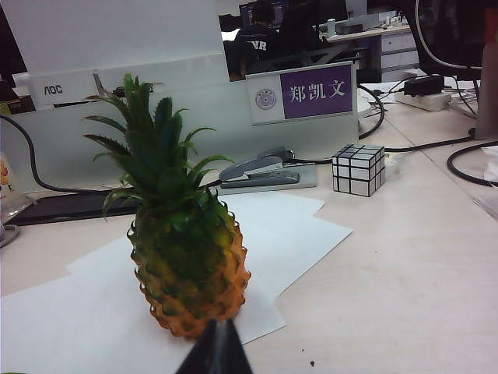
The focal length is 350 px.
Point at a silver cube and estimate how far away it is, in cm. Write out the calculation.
Pixel: (358, 168)
Edges: (332, 168), (385, 172)
Size in pixels = sqrt((385 - 332)^2 + (172 - 168)^2) = 53 px
True size ≈ 7.8 cm
Depth = focal length * true size / size in pixels = 350 * 7.8 / 53 = 51.5 cm
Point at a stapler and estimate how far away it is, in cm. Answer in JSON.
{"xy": [261, 168], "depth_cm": 58.8}
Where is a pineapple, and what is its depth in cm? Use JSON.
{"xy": [187, 249], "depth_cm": 27.3}
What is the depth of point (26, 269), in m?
0.472
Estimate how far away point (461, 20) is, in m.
0.738
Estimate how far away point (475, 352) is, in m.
0.264
